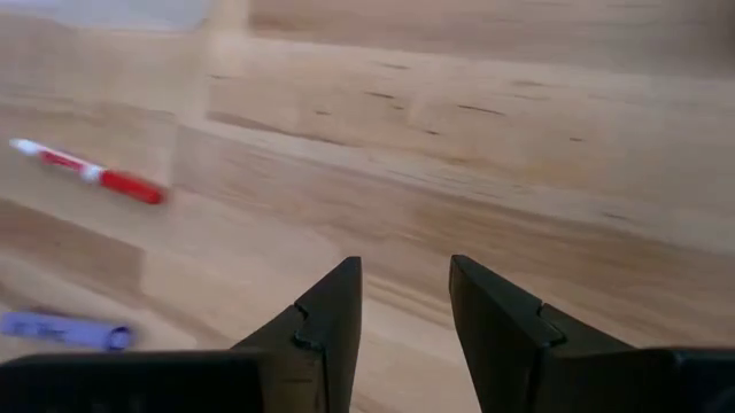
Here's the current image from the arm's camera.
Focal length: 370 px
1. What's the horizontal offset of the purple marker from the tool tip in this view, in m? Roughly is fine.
Should be 0.21 metres left.
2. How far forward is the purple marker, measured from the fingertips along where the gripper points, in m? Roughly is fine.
Estimated 0.11 metres.
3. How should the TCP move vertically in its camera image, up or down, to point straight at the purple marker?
It has to go down to point at the purple marker.
